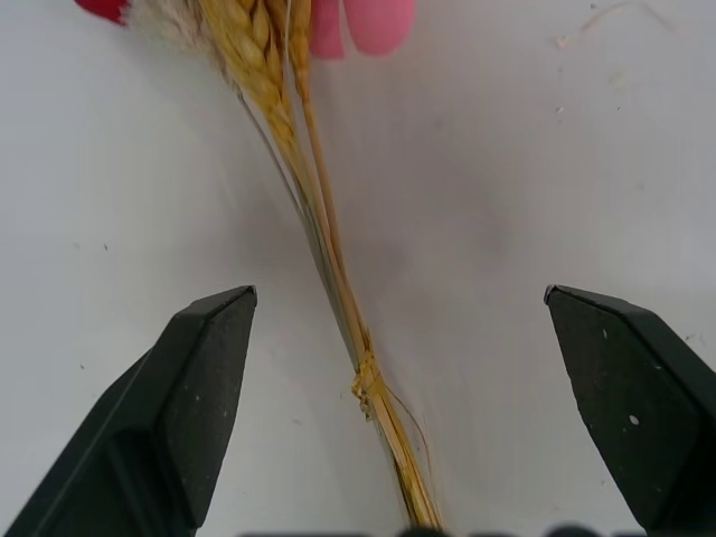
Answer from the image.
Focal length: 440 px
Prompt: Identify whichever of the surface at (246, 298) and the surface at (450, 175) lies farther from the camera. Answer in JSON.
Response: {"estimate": "surface at (450, 175)"}

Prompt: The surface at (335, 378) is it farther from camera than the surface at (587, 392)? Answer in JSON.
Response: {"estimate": true}

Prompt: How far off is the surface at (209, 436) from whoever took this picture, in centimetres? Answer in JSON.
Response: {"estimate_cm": 7.3}

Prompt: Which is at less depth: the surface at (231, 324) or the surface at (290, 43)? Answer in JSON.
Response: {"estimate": "surface at (231, 324)"}

